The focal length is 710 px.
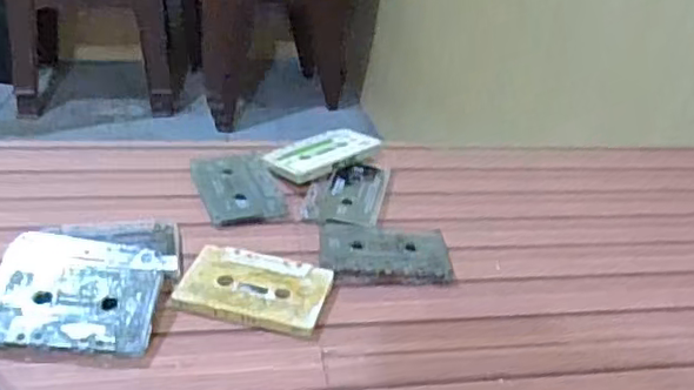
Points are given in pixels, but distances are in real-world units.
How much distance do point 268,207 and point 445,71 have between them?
133.6 cm

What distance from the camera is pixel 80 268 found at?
0.493 metres

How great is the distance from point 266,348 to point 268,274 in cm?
6.5

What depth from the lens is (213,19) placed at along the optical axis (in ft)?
7.462

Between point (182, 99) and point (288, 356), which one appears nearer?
point (288, 356)

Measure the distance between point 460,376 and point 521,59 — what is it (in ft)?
3.528

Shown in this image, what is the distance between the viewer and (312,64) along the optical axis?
2847 mm

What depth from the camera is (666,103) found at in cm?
103.2

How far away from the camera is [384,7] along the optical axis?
7.976ft

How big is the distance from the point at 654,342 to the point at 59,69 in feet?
8.652

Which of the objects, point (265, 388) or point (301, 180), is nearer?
point (265, 388)

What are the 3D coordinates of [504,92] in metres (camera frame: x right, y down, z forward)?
(0.329, -0.215, 1.494)

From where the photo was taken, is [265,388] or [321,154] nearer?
[265,388]

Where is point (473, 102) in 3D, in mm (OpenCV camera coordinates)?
(293, -214, 1656)

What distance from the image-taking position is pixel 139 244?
0.531 metres

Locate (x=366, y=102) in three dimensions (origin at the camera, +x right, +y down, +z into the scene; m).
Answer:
(0.070, -0.333, 2.577)

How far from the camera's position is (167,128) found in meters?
2.510

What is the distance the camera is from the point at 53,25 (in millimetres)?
2660

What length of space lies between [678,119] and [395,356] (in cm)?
73.1

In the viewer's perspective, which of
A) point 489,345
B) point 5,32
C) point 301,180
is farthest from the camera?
point 5,32

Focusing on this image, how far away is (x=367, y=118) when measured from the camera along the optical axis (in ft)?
8.505

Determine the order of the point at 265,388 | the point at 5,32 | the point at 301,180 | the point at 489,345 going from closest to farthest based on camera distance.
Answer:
1. the point at 265,388
2. the point at 489,345
3. the point at 301,180
4. the point at 5,32

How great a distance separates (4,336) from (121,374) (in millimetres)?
76
